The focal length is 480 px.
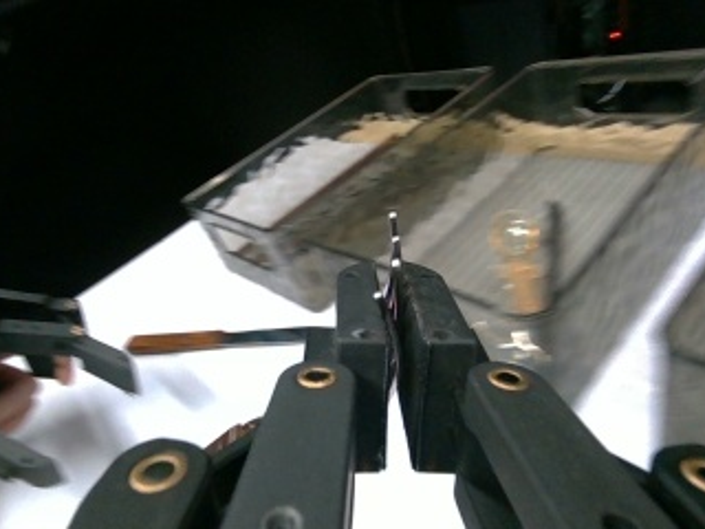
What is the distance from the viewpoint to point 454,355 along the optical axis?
0.236 feet

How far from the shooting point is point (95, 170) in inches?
39.24

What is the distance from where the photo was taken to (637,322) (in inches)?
10.06

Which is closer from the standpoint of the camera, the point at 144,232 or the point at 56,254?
the point at 56,254

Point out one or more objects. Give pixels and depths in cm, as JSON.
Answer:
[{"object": "knife", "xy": [201, 340], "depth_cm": 36.1}]

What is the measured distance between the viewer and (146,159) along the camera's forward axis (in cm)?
105.8

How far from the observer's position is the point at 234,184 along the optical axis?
0.45 meters

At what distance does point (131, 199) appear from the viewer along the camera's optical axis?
106.0 centimetres

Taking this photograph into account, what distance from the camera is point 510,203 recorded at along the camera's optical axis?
382 mm

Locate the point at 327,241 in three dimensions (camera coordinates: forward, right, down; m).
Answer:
(0.338, -0.018, -0.016)

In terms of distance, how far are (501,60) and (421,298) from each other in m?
1.41

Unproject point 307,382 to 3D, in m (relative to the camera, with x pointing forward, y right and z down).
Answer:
(0.064, -0.006, 0.016)

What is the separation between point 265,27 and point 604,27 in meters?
1.12

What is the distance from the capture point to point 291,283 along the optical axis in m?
0.35

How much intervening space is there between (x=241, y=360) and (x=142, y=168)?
86.4cm

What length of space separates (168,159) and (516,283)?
3.209 ft

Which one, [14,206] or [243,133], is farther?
[243,133]

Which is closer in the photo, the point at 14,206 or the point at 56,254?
the point at 14,206
